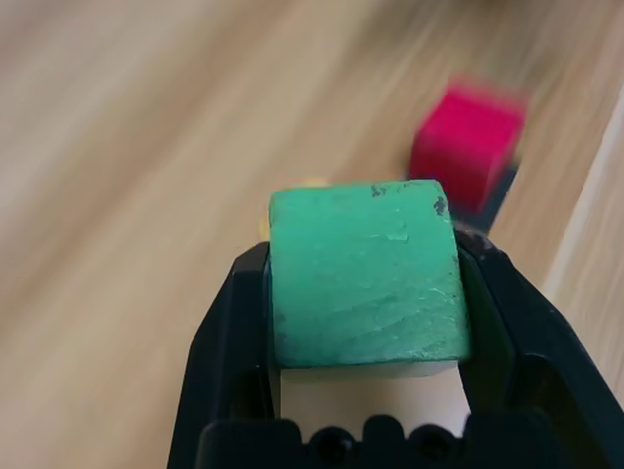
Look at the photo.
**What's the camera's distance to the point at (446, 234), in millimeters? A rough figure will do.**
112

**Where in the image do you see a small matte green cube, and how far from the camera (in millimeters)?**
(366, 273), 110 millimeters

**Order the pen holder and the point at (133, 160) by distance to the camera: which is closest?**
Not visible

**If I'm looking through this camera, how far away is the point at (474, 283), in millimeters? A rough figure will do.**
103

